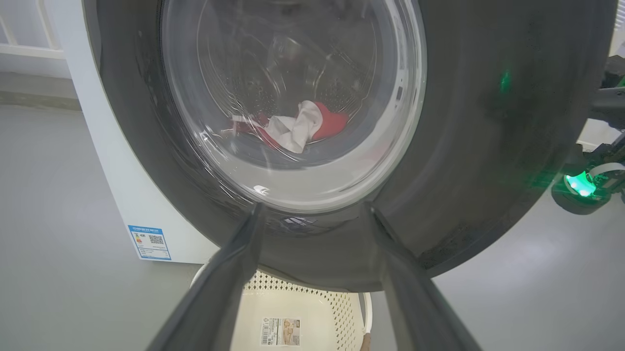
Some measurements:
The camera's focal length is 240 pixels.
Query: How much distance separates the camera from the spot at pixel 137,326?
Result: 44.1 centimetres
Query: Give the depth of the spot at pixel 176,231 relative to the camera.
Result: 48.2 centimetres
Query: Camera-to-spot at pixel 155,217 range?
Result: 45.7 centimetres
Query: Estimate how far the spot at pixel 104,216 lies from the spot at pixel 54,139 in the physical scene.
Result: 48.6 centimetres
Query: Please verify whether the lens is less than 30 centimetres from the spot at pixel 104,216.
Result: nope
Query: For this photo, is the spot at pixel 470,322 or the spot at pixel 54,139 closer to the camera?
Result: the spot at pixel 470,322
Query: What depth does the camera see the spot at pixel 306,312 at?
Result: 51.0 centimetres
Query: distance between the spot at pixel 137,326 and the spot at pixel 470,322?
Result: 73.0 centimetres
